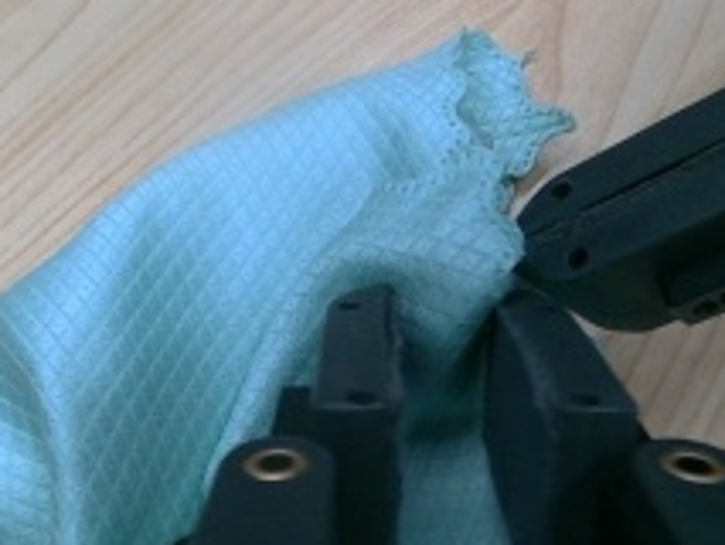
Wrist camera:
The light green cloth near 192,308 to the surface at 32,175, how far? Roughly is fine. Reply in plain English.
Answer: distance from the light green cloth near 192,308 to the surface at 32,175 is roughly 0.08 m
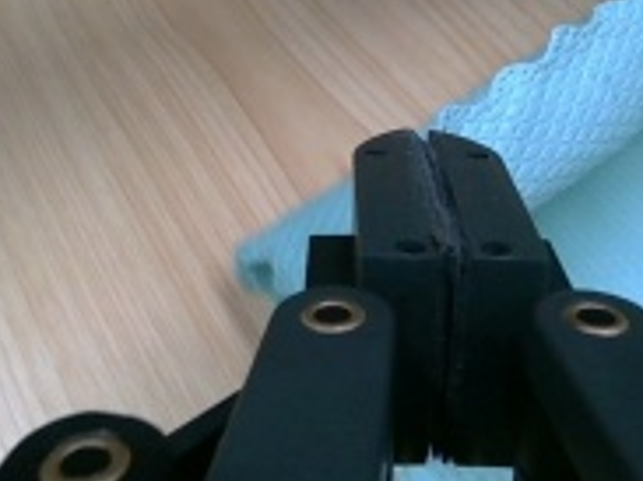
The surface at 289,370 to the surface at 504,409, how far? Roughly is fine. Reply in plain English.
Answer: distance from the surface at 289,370 to the surface at 504,409 is roughly 0.03 m
